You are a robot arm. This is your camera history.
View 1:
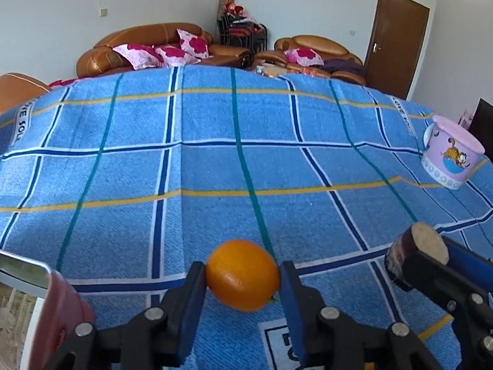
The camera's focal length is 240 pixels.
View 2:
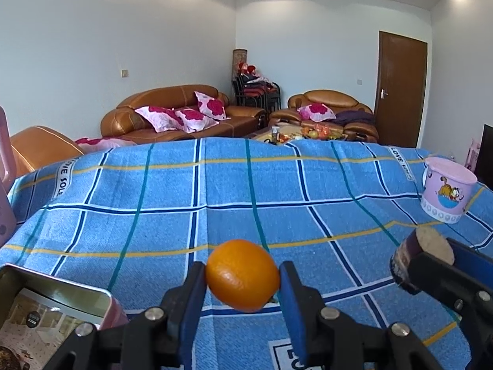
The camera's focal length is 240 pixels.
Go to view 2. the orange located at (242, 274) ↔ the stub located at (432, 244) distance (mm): 106
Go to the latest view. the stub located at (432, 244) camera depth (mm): 101
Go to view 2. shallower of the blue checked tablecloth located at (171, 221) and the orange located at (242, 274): orange
